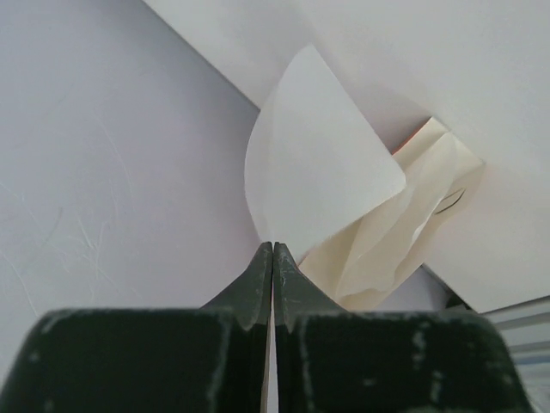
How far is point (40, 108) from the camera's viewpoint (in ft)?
1.00

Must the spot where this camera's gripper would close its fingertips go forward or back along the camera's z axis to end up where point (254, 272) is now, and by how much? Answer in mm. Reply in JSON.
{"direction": "back", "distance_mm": 42}

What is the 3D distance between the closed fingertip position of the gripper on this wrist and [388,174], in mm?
113

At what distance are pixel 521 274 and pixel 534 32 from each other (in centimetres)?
18.9

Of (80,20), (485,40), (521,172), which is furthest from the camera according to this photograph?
(80,20)

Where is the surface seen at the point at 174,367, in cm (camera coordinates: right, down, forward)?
(-1.0, 1.5, 3.1)

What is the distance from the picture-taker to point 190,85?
0.38 meters

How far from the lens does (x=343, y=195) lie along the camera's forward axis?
0.22 meters

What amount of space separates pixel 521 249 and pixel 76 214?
0.37m

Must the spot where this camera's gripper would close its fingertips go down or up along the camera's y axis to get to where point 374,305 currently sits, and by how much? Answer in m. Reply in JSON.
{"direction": "down", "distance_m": 0.051}

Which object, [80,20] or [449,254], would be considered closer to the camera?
[449,254]

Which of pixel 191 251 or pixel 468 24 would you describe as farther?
pixel 191 251

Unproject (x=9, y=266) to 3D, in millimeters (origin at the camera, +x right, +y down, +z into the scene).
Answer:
(-197, 42, 243)

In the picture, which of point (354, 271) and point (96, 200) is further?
point (96, 200)

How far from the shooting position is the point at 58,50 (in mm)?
340

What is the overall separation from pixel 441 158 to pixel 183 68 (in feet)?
0.94

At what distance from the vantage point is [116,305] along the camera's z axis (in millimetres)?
260

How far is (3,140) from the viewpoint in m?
0.28

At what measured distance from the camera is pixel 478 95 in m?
0.23

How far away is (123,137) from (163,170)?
0.168 ft

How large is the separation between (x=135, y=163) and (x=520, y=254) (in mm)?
347

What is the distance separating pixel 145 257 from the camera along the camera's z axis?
28.5 cm

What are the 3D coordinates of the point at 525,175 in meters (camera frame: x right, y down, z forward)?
(0.176, -0.024, 0.236)

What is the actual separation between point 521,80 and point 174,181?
285mm

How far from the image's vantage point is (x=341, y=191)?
223mm

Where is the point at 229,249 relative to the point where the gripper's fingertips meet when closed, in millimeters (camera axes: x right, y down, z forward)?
(-45, 21, 170)

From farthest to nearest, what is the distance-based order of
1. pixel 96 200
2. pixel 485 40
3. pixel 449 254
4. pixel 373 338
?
pixel 449 254 > pixel 96 200 > pixel 485 40 > pixel 373 338
